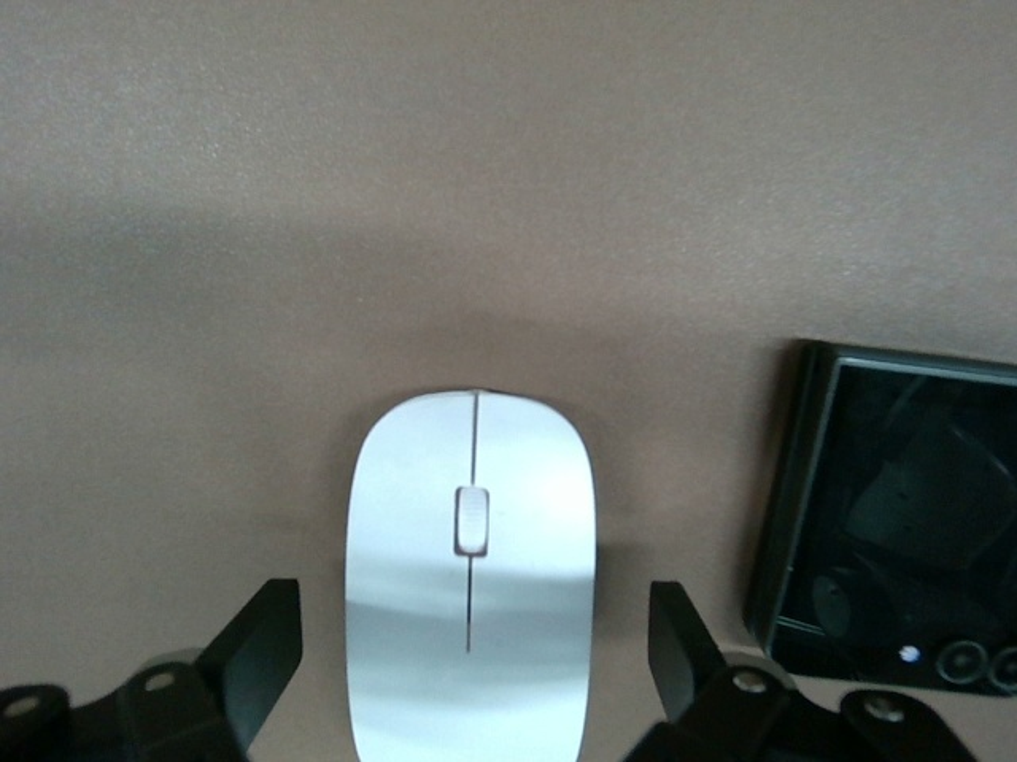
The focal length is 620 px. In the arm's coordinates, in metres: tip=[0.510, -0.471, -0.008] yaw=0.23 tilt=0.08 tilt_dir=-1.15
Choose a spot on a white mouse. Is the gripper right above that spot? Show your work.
White mouse: at (471, 586)
Where the gripper would land: (474, 620)
Error right in the picture: about 0.001 m
Error up in the picture: about 0.022 m
Picture right, in the arm's axes = (cos(yaw), sin(yaw)) = (cos(0.23), sin(0.23)) = (0.974, 0.228)
Picture up, in the arm's axes = (-sin(yaw), cos(yaw)) = (-0.228, 0.974)
Move = error right * picture right + error up * picture up = 0.001 * (0.974, 0.228) + 0.022 * (-0.228, 0.974) = (-0.004, 0.022) m
Target = tip + move = (0.510, -0.471) + (-0.004, 0.022) = (0.506, -0.449) m
Length of the move = sqrt((-0.004)^2 + 0.022^2) = 0.022 m
Lined up (within 0.02 m)? 0.022 >= 0.02, so no
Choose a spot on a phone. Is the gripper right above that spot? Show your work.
Phone: at (892, 524)
Where the gripper would land: (474, 620)
Error right in the picture: about 0.101 m
Error up in the picture: about 0.031 m
Picture right, in the arm's axes = (cos(yaw), sin(yaw)) = (cos(0.23), sin(0.23)) = (0.974, 0.228)
Picture up, in the arm's axes = (-sin(yaw), cos(yaw)) = (-0.228, 0.974)
Move = error right * picture right + error up * picture up = 0.101 * (0.974, 0.228) + 0.031 * (-0.228, 0.974) = (0.091, 0.053) m
Target = tip + move = (0.510, -0.471) + (0.091, 0.053) = (0.601, -0.418) m
Length of the move = sqrt(0.091^2 + 0.053^2) = 0.105 m
Lined up (within 0.02 m)? 0.105 >= 0.02, so no
